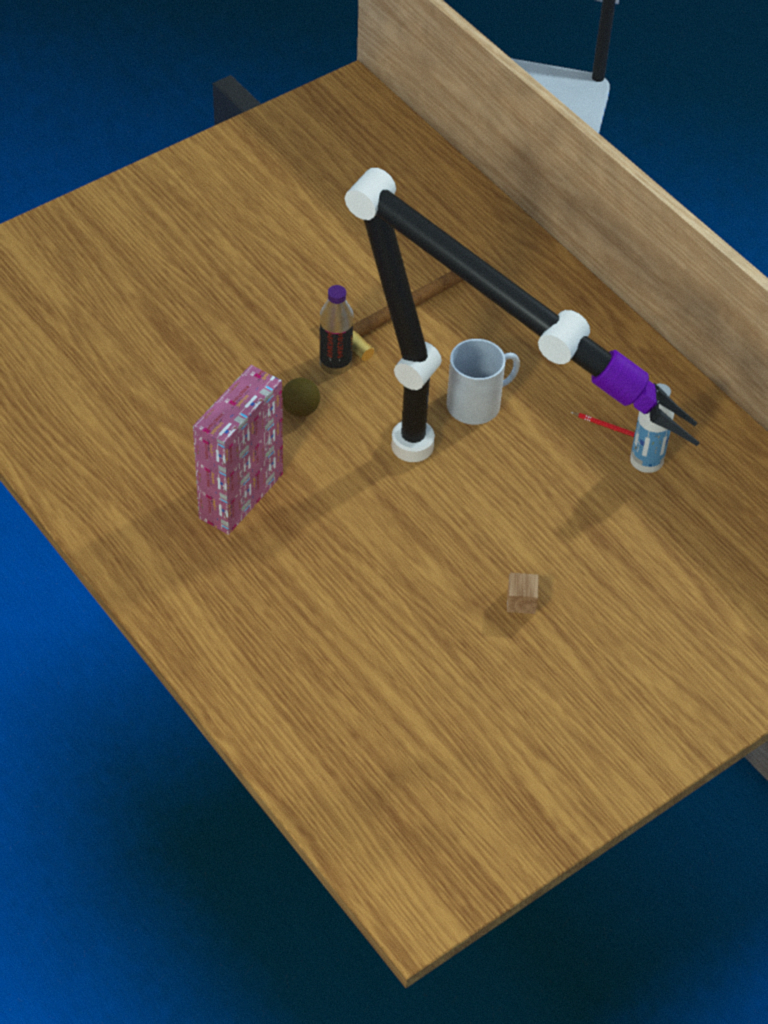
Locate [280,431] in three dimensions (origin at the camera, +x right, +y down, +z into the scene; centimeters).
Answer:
(-16.2, -12.6, 320.3)

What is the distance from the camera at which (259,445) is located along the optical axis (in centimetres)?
315.6

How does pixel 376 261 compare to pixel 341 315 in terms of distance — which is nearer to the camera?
pixel 376 261

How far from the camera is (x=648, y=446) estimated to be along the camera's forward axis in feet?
10.729

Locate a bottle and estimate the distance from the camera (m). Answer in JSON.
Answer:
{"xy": [336, 332], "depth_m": 3.349}

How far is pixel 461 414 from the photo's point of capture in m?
3.361

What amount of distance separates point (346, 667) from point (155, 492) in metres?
0.450

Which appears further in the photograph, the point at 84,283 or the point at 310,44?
the point at 310,44

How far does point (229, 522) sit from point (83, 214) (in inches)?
30.29

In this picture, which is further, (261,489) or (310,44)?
(310,44)

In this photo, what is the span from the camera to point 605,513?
10.715 feet

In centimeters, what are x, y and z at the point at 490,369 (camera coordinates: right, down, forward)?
(17.6, -23.6, 338.1)

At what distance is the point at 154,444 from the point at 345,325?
1.204ft

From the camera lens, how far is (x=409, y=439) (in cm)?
329.3

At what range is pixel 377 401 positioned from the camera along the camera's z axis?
11.145 ft

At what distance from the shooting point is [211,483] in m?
3.138

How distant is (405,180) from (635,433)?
748 millimetres

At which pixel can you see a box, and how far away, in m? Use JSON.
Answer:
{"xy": [239, 449], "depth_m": 3.097}

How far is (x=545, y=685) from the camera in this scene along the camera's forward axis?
10.040 ft
